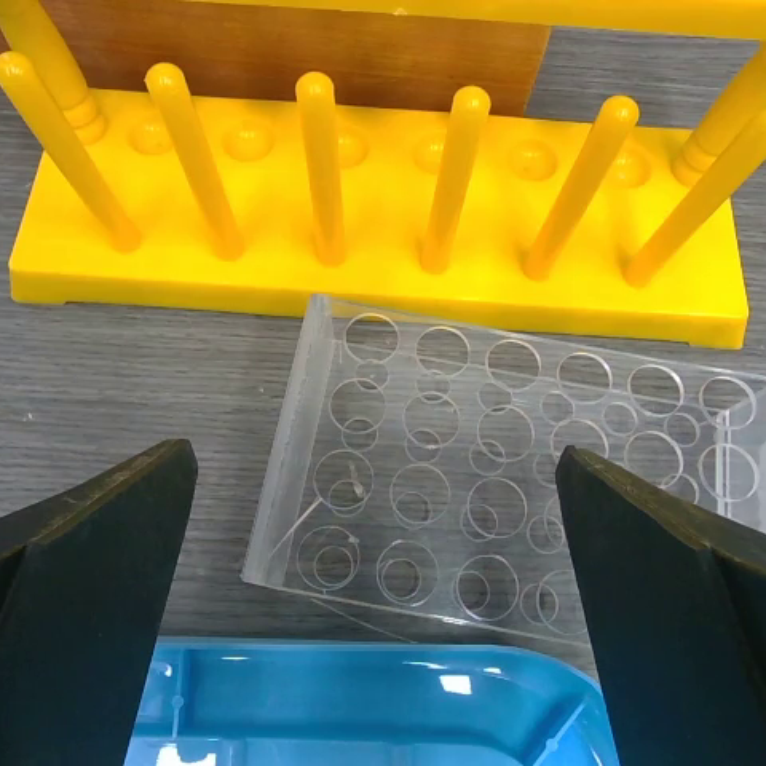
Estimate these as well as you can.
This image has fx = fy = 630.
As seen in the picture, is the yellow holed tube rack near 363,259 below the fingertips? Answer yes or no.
No.
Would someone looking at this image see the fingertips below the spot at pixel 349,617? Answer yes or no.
No.
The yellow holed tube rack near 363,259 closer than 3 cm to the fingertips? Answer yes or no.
No.
